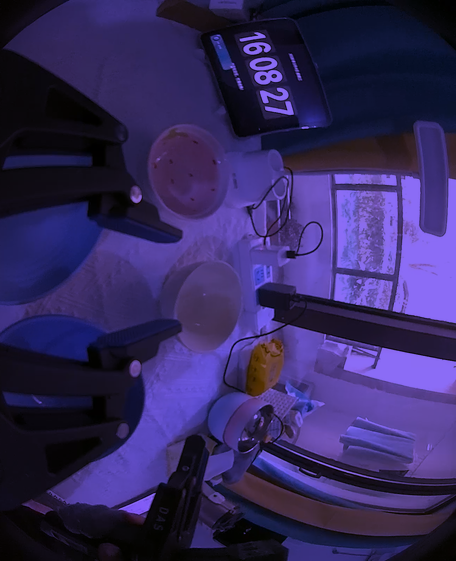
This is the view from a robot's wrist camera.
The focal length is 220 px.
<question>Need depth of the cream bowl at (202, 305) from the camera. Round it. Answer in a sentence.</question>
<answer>Relative to the camera, the cream bowl at (202, 305) sits at a depth of 0.33 metres.</answer>
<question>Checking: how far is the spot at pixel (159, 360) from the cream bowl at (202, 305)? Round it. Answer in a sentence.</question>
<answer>The spot at pixel (159, 360) and the cream bowl at (202, 305) are 0.11 metres apart.</answer>
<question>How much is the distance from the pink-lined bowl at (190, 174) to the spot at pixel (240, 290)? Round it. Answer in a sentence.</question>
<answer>The distance of the pink-lined bowl at (190, 174) from the spot at pixel (240, 290) is about 0.18 metres.</answer>
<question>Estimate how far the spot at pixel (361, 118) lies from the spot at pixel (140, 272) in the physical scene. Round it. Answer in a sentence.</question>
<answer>The segment joining the spot at pixel (140, 272) and the spot at pixel (361, 118) has a length of 0.41 metres.</answer>
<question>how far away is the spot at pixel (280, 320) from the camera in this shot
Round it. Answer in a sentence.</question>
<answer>From the look of it, the spot at pixel (280, 320) is 0.59 metres from the camera.</answer>
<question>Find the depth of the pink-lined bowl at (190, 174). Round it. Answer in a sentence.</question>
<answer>From the look of it, the pink-lined bowl at (190, 174) is 0.27 metres from the camera.</answer>
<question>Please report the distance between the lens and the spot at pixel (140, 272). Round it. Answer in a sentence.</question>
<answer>The spot at pixel (140, 272) lies at roughly 0.25 metres from the camera.</answer>
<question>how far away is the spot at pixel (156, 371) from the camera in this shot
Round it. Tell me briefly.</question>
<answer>The spot at pixel (156, 371) sits 0.29 metres from the camera.</answer>
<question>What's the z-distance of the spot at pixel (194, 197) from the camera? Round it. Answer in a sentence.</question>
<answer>From the viewpoint of this photo, the spot at pixel (194, 197) is 0.28 metres away.</answer>
